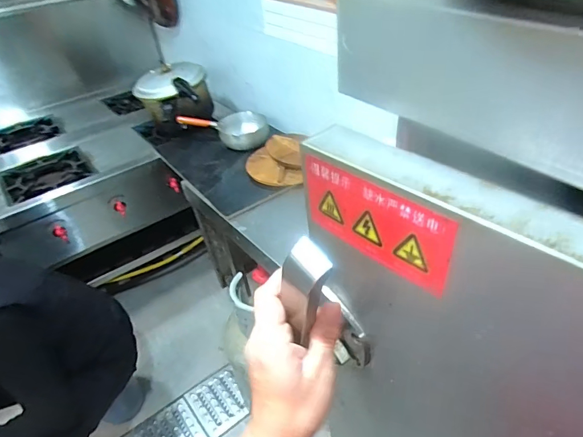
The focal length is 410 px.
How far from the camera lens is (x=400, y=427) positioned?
1.29m

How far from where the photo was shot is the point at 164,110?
164.3 cm

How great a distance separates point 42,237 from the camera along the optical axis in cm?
156.1

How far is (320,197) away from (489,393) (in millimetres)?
1206

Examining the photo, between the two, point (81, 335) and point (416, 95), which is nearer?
point (416, 95)

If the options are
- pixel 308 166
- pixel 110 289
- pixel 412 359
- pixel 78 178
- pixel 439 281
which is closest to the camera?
pixel 439 281

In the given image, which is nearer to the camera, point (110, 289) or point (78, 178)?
point (78, 178)

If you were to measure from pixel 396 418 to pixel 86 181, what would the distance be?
139.9 centimetres

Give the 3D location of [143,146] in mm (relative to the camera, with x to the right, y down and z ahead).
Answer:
(-630, -306, 1822)

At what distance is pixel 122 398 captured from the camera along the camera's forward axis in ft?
5.29

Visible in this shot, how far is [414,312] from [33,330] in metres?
1.09

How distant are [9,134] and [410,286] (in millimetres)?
1929

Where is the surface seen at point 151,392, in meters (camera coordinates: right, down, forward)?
(-0.573, 0.720, 1.686)

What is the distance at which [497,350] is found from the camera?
3.898 feet

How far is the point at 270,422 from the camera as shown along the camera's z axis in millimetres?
290

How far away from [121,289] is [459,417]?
176.1 cm

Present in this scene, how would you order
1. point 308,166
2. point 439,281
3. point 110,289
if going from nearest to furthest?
point 439,281, point 308,166, point 110,289

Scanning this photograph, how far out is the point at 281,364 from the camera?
286mm

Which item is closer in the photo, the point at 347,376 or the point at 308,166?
the point at 308,166

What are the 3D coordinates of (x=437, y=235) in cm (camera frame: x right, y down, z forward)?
(8.4, 1.0, 22.8)

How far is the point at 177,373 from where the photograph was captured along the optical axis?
5.678 feet

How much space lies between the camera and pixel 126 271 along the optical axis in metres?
2.02

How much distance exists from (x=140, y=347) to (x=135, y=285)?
64.2 cm
